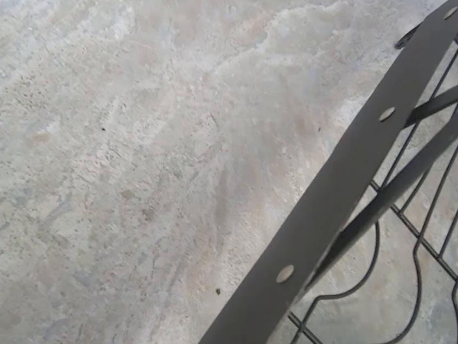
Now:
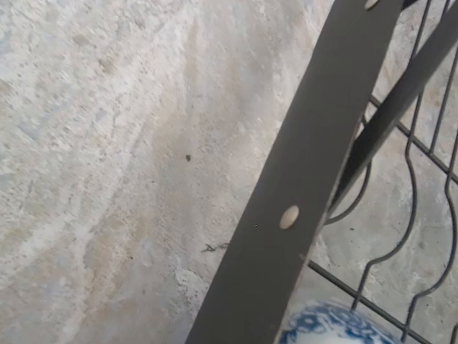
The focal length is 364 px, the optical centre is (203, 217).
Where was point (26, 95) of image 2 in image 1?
[81, 247]
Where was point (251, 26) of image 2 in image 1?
[274, 165]
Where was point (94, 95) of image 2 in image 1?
[137, 241]
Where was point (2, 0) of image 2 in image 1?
[65, 167]
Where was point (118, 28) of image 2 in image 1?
[159, 180]
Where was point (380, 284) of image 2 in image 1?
out of view
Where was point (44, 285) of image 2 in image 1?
out of view
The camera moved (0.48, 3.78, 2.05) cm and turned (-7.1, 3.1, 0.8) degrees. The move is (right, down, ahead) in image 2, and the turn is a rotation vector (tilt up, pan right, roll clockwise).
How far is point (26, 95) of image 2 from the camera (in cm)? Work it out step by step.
Match in image 1: (81, 247)
Lens distortion: small, but non-square pixels can throw off triangulation
Depth by eye: about 14.3 cm
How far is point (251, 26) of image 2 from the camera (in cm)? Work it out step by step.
Match in image 1: (274, 165)
Lens distortion: small, but non-square pixels can throw off triangulation
Depth by eye: about 19.0 cm
